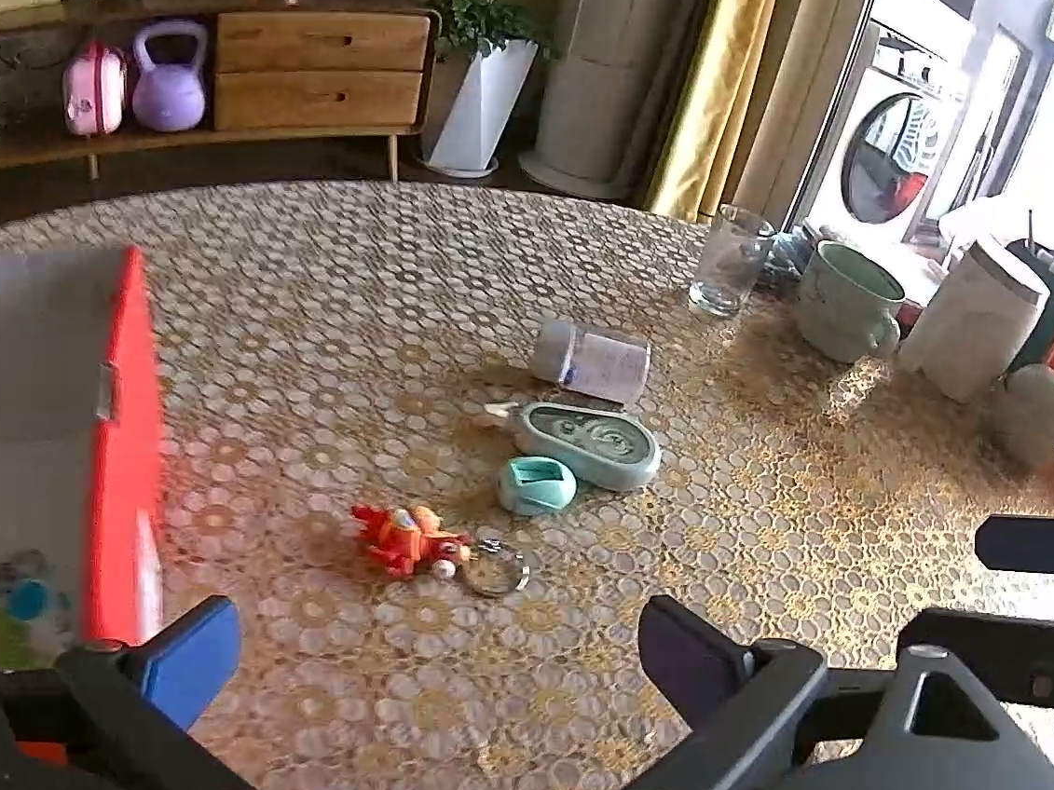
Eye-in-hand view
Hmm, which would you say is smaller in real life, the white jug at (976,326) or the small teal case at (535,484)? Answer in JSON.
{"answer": "small teal case"}
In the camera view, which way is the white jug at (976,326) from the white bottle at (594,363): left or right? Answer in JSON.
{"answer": "right"}
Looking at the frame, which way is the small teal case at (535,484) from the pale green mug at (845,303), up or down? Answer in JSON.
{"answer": "down"}
